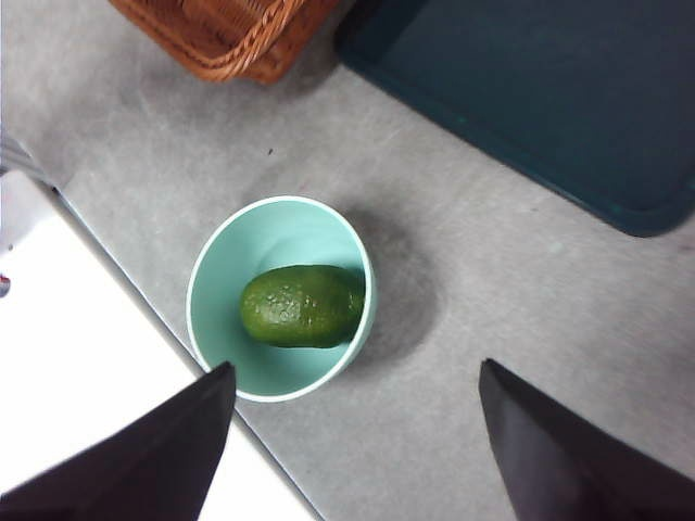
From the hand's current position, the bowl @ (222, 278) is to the left.
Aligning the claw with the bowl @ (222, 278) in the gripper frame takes 9cm to the left and 6cm down.
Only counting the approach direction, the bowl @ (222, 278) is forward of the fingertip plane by 19cm.
